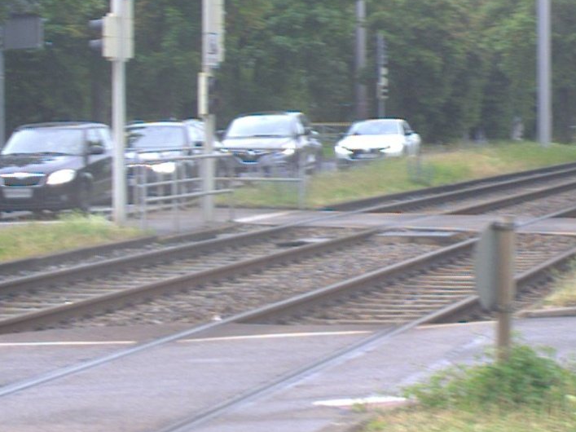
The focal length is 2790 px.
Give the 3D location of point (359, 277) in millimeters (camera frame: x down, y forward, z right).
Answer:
(663, 30434, 778)

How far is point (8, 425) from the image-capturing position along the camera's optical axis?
14.7 meters

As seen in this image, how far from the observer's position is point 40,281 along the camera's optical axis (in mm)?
28844

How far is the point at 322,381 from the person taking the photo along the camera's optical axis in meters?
17.1

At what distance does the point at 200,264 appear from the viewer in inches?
1283

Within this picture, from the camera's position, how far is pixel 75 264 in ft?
100

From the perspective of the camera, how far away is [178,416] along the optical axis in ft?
48.9

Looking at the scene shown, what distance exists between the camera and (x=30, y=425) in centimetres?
1449

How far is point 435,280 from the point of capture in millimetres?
28929

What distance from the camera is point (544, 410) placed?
12.6 meters
